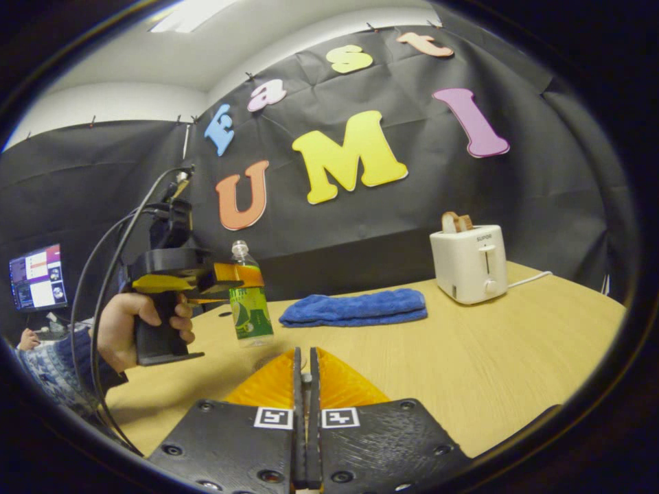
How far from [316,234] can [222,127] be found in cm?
92.8

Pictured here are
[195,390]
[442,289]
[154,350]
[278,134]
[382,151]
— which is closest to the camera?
[154,350]

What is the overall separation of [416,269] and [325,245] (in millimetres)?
307

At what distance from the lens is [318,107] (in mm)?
727

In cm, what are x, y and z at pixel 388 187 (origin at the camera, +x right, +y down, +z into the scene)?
(18.3, -20.4, 64.0)

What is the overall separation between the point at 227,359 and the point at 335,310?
26.3 centimetres

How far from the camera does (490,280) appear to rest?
0.352m

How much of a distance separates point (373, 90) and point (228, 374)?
3.370 feet

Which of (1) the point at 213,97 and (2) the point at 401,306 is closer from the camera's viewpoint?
(2) the point at 401,306

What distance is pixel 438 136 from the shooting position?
1.790ft

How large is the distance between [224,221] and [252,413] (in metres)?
0.996

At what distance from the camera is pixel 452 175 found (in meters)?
0.549

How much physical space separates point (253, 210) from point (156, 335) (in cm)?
75.6

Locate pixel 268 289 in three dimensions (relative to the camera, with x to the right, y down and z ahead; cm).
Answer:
(-23.8, 18.7, 82.9)

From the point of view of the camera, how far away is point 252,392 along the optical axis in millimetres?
80

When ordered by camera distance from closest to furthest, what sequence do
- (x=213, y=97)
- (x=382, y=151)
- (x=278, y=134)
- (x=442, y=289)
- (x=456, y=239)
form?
1. (x=456, y=239)
2. (x=442, y=289)
3. (x=382, y=151)
4. (x=278, y=134)
5. (x=213, y=97)

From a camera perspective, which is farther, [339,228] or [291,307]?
[339,228]

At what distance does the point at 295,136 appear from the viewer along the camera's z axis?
0.773 meters

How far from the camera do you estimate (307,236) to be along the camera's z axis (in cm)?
75.9

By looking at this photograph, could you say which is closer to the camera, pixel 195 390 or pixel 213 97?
pixel 195 390

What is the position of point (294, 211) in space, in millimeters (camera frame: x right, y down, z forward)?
(-125, -144, 778)

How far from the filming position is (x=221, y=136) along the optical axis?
97.1 cm

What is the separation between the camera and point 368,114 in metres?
0.643
